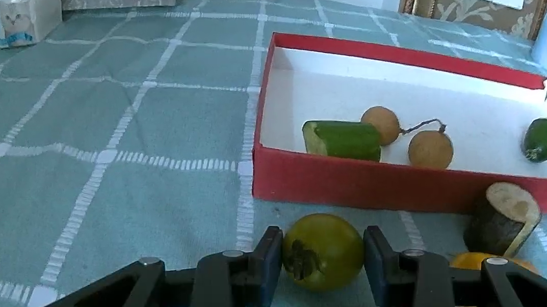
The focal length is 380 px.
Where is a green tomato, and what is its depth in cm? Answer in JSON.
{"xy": [322, 251], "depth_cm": 13.8}
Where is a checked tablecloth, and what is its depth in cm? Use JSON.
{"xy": [97, 131], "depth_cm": 22.8}
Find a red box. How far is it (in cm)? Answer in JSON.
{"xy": [449, 190], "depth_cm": 20.1}
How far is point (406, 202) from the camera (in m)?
0.207
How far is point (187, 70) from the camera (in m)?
0.326
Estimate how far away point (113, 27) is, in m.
0.398
